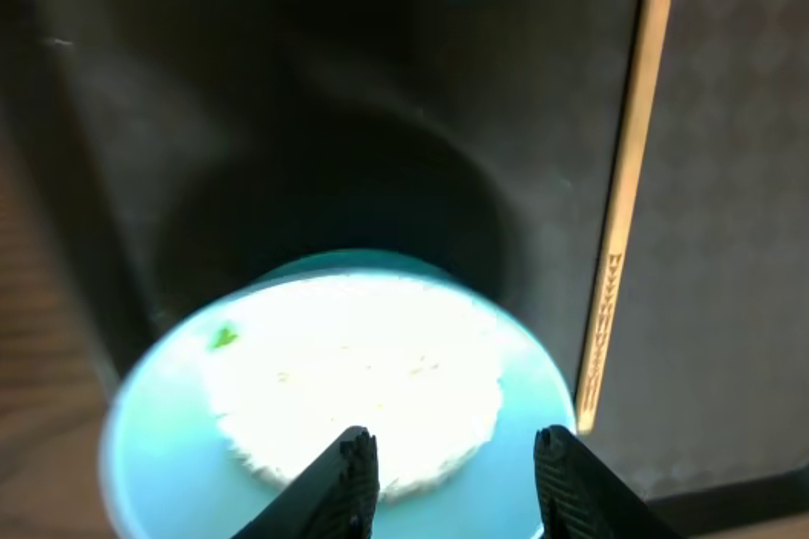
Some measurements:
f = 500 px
forward TCP travel left to the yellow stick located at column 618, row 230:
0.085 m.
L/R offset from the gripper to the yellow stick located at column 618, row 230:
Right: 0.056 m.
Camera frame vertical offset sign from the gripper's centerline for the yellow stick located at column 618, row 230:
Up.
